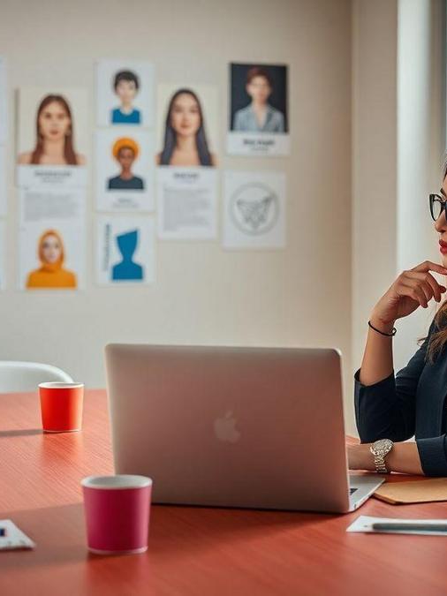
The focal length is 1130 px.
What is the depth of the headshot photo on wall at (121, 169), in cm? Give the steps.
Endpoints: (124, 127), (124, 211)
Real size: about 32.8 cm
Size in pixels = 211 - 127 = 84 px
Distance = focal length * real size / size in pixels = 1130 * 32.8 / 84 = 441.2 cm
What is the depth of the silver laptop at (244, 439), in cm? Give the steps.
Endpoints: (115, 470), (382, 477)
Real size: about 36.8 cm
Size in pixels = sqrt((382 - 115)^2 + (477 - 470)^2) = 267 px
Distance = focal length * real size / size in pixels = 1130 * 36.8 / 267 = 155.7 cm
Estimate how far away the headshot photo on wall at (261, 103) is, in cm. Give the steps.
Endpoints: (258, 63), (258, 155)
Real size: about 37.3 cm
Size in pixels = 155 - 63 = 92 px
Distance = focal length * real size / size in pixels = 1130 * 37.3 / 92 = 458.1 cm
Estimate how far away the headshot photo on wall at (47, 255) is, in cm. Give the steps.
Endpoints: (51, 221), (51, 290)
Real size: about 26.7 cm
Size in pixels = 290 - 221 = 69 px
Distance = focal length * real size / size in pixels = 1130 * 26.7 / 69 = 437.3 cm
